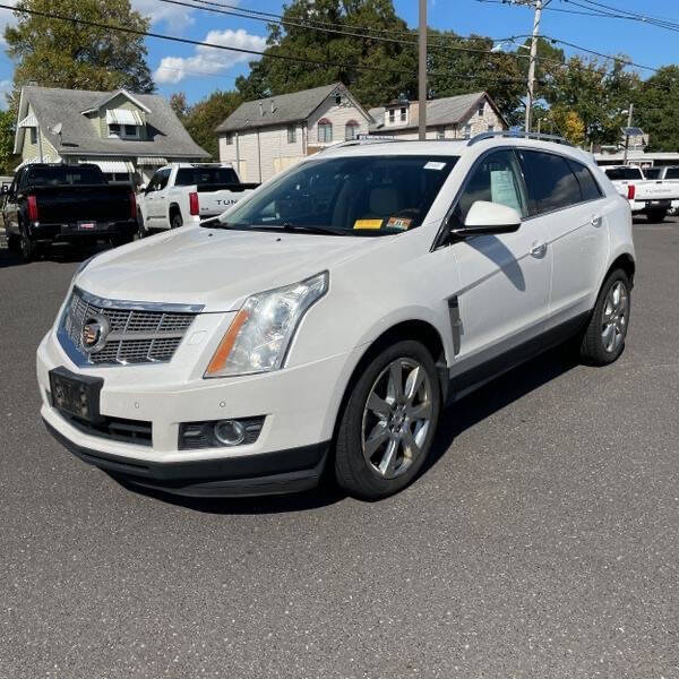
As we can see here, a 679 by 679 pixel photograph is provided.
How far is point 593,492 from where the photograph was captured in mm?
3566

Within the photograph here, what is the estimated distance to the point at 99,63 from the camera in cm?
6353

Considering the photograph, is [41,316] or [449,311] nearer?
[449,311]

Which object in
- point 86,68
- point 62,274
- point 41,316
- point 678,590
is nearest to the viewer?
point 678,590

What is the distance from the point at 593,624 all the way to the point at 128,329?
217cm

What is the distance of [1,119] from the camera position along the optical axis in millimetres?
58188

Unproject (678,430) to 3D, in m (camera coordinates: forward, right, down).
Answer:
(4.36, 2.06, 0.55)

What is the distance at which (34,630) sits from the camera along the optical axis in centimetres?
260

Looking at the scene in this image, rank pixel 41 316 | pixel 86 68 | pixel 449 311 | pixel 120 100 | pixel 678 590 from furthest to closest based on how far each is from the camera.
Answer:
pixel 86 68, pixel 120 100, pixel 41 316, pixel 449 311, pixel 678 590

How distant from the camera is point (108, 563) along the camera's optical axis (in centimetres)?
303

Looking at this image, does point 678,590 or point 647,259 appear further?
point 647,259

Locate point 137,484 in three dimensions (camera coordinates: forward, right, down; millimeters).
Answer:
(3414, -963, 693)

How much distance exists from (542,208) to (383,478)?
2280 mm

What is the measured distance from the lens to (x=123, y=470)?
310cm

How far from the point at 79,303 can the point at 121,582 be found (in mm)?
1352

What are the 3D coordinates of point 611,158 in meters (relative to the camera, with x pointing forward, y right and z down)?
(63.12, 23.99, -15.91)

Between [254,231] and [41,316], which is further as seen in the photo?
[41,316]

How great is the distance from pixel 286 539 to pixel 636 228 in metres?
21.7

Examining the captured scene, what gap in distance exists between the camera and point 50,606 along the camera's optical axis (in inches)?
108

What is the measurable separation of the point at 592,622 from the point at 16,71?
6845 centimetres

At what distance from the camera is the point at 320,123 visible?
51.3 metres

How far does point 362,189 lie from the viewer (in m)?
4.29

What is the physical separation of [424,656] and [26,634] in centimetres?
142
